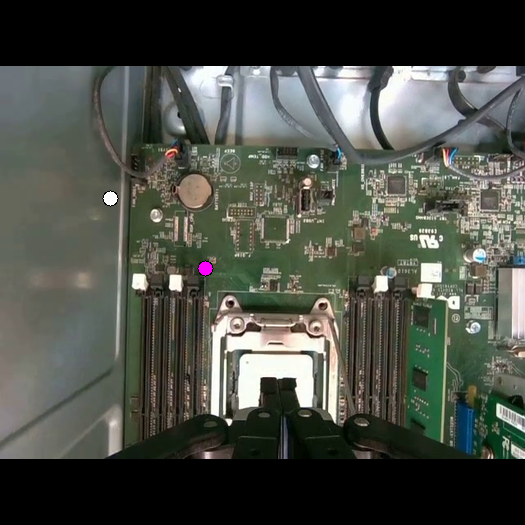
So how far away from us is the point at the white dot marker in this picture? approximately 17.8 cm
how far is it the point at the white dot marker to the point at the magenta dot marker approximately 6.5 cm
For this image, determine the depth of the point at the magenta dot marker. approximately 19.7 cm
